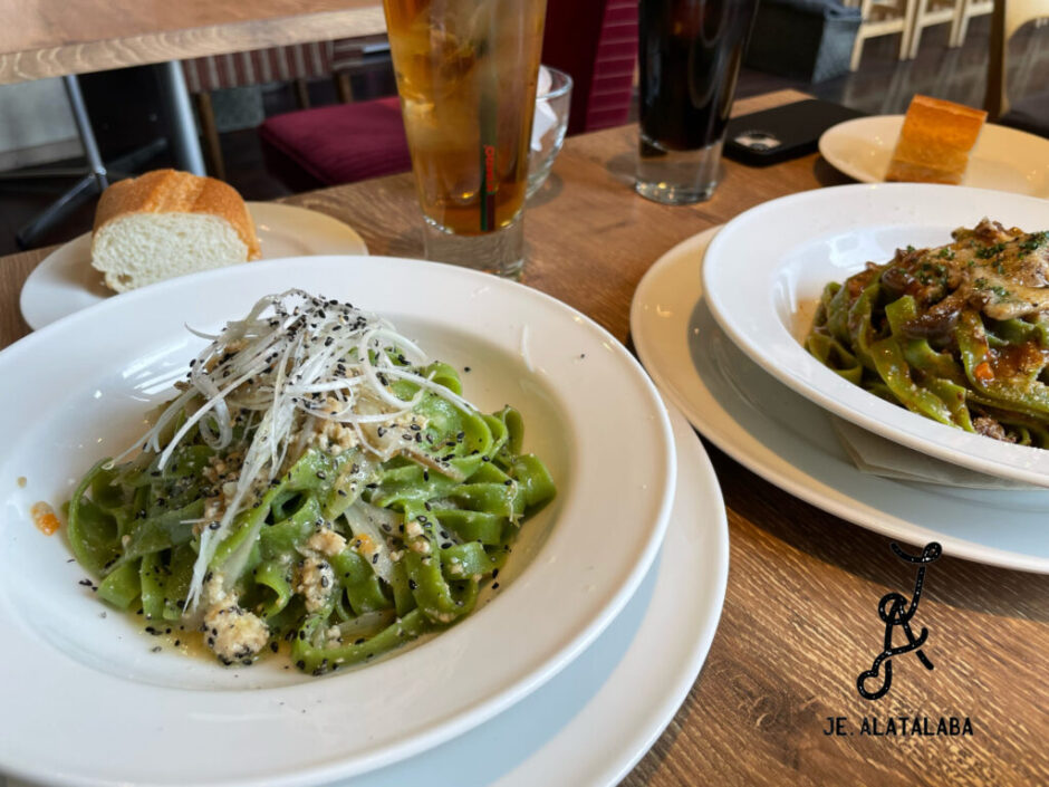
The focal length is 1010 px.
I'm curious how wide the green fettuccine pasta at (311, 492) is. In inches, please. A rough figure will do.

7 inches

